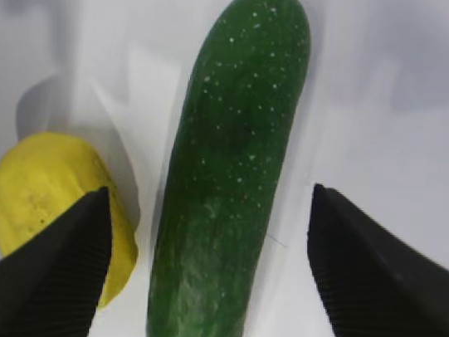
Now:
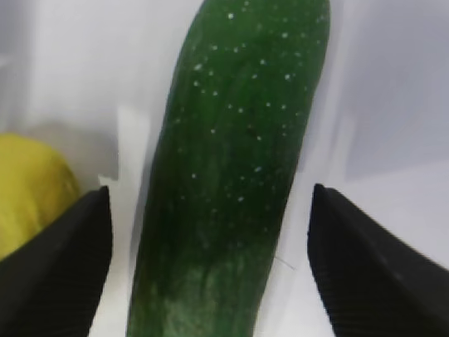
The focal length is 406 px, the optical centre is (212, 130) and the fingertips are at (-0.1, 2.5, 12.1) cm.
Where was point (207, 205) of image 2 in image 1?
[213, 183]
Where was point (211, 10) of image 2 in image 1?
[217, 35]
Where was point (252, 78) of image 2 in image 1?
[248, 87]
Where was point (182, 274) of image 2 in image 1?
[194, 238]
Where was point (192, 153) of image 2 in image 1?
[202, 144]
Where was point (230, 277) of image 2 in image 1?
[231, 241]
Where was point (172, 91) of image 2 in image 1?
[187, 97]
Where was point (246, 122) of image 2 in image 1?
[243, 120]
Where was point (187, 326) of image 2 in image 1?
[197, 280]
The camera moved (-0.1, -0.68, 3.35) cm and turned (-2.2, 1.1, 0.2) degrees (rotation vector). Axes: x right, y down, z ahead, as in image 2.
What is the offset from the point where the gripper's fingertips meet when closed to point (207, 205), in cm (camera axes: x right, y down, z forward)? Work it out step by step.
Same point in image 1: (213, 183)
Lens distortion: small
Without the rotation = (213, 183) rotated by (2.2, -1.1, -0.2) degrees = (205, 167)
Disparity in y = 167 - 205 = -38 px
Pixels from centre = 167 - 130 = 37 px
Depth = (focal length * move down - pixels from centre * move ahead) / disparity = (406 * (-0.68) - 37 * 3.35) / (-38) = (-276.08 - 123.95) / (-38) = -400.03 / (-38) = 10.5 cm
Right of the camera = (x - centre x) * depth / focal length = (207 - 212) * 10.5 / 406 = -0.1 cm
Down from the camera = (y - centre y) * depth / focal length = (205 - 130) * 10.5 / 406 = 1.9 cm
Offset = (right, down, depth) - fingertips = (-0.1, 1.9, 10.5) - (-0.1, 2.5, 12.1) = (0.0, -0.6, -1.6) cm
Between the fingers? maybe
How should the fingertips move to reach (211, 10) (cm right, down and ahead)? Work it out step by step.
Same point in image 1: (217, 35)
Lens distortion: small
Without the rotation = (217, 35) rotated by (2.2, -1.1, -0.2) degrees = (209, 18)
Disparity in y = 18 - 10 = 8 px, too small to triangulate
Estimated depth ~ 11.5 cm
Right of the camera = (x - centre x) * depth / focal length = (211 - 212) * 11.5 / 406 = 0.0 cm
Down from the camera = (y - centre y) * depth / focal length = (10 - 130) * 11.5 / 406 = -3.4 cm
Offset = (right, down, depth) - fingertips = (0.0, -3.4, 11.5) - (-0.1, 2.5, 12.1) = (0.1, -5.9, -0.6) cm
Between the fingers? no
